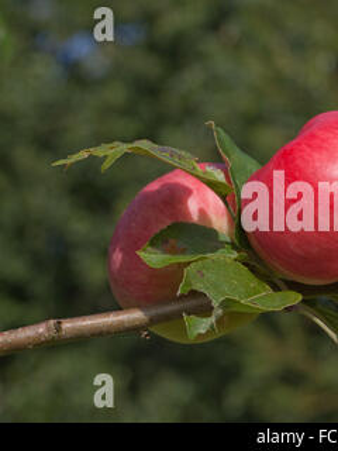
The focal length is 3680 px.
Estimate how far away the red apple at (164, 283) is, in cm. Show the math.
Opposite edges: (181, 170), (181, 343)
Actual size ≈ 6.7 cm
Size in pixels = 343 − 170 = 173 px
Distance = focal length × actual size ÷ size in pixels = 3680 × 6.7 ÷ 173 = 142.5 cm
